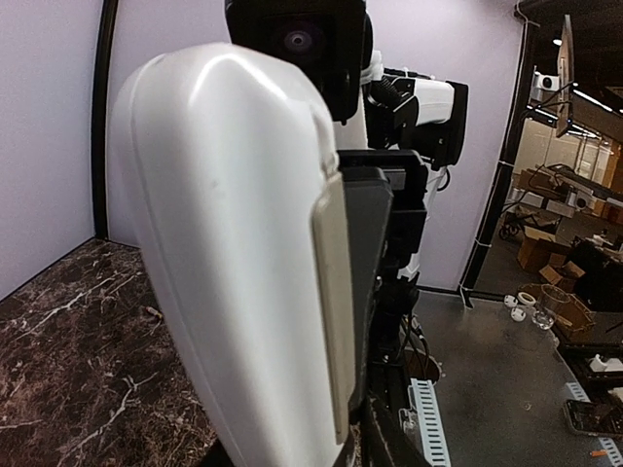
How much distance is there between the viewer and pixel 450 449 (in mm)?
377

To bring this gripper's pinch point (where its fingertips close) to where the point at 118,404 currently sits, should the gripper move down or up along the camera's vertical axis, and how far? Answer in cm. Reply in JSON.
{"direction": "down", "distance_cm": 18.0}

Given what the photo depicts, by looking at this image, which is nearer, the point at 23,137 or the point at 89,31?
the point at 23,137

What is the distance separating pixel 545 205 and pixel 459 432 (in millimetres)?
588

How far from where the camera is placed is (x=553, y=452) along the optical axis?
1.141 ft

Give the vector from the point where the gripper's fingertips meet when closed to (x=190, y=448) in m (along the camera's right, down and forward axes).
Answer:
(-0.143, 0.211, 0.248)

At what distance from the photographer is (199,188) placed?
0.122 ft

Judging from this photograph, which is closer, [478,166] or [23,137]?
[23,137]

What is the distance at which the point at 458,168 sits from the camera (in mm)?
697

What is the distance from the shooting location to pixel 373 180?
0.121 metres

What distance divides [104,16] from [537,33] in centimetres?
104.8

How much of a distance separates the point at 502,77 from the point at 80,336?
99.1cm

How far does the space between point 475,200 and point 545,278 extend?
292.1 centimetres

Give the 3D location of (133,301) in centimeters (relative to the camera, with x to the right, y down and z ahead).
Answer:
(-33.3, 13.0, 59.0)

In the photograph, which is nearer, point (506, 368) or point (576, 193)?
point (506, 368)

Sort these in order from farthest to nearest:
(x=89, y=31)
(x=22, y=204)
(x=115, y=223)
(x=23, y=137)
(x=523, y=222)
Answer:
(x=523, y=222) > (x=115, y=223) > (x=89, y=31) > (x=22, y=204) > (x=23, y=137)

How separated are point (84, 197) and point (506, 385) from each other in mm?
1078

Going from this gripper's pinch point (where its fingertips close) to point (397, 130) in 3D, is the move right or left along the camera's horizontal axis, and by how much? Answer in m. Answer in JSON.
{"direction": "right", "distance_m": 0.067}

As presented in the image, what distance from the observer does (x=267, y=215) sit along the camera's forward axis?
0.143 ft

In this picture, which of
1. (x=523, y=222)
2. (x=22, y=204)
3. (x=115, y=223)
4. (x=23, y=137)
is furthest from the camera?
(x=523, y=222)

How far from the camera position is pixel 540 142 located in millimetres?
3595

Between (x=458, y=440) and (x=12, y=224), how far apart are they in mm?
912

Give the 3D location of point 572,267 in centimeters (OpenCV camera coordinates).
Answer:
(283.1, 33.6, 270.7)

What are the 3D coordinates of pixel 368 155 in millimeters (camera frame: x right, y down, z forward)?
(28, -34, 138)

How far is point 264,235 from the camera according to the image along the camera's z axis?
0.044 m

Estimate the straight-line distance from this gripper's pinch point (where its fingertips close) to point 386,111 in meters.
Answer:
0.197

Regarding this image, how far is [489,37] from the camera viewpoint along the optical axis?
1.869 feet
